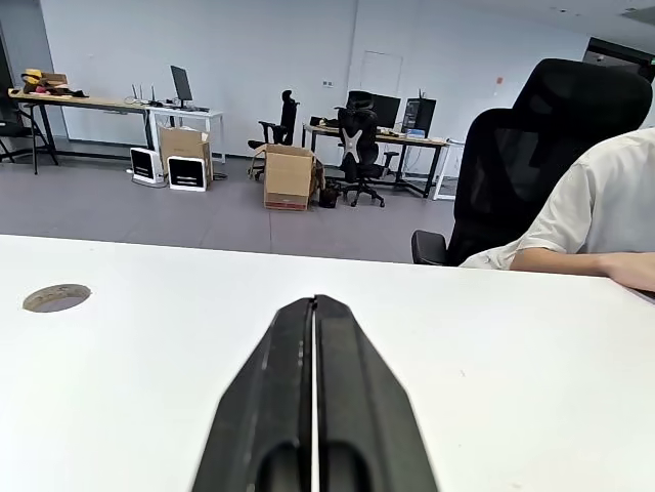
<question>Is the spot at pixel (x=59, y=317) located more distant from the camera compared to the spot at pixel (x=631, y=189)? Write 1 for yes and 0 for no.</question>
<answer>0</answer>
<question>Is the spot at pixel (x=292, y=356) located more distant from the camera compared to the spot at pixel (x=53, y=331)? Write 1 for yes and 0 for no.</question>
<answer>0</answer>
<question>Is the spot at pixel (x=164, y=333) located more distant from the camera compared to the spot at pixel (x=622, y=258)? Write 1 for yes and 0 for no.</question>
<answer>0</answer>
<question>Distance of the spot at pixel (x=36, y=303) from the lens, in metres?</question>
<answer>0.299</answer>
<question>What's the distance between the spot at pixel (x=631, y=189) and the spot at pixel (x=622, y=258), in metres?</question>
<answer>0.161</answer>
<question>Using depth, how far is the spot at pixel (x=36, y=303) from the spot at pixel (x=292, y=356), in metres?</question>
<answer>0.359</answer>
